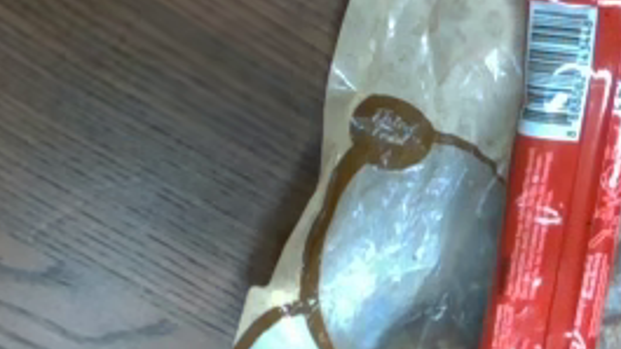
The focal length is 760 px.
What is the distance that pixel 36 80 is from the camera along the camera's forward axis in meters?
0.22

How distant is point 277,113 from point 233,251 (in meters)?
0.05

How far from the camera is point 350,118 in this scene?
0.708ft

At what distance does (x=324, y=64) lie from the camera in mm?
217

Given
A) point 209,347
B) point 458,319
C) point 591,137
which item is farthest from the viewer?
point 209,347

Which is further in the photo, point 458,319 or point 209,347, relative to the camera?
point 209,347

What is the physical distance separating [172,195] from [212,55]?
0.05 m

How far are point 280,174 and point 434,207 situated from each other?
47mm

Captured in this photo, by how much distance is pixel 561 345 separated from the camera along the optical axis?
20.1 cm

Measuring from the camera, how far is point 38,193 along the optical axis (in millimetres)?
236

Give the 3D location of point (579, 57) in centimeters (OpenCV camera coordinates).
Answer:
(6.3, -2.8, 17.9)

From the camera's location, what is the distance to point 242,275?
242mm

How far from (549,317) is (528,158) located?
0.04 m

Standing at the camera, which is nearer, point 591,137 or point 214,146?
point 591,137

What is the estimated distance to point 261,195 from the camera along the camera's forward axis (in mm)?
232

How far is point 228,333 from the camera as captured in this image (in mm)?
250

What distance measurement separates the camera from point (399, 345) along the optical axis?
0.741 feet

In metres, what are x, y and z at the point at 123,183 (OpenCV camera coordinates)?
(-0.057, 0.003, 0.233)

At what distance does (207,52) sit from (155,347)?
0.329ft

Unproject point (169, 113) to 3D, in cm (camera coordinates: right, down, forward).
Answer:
(-4.2, -1.8, 22.5)

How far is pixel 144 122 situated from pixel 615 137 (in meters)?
0.13

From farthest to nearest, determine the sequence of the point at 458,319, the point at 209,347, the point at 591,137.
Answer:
the point at 209,347, the point at 458,319, the point at 591,137
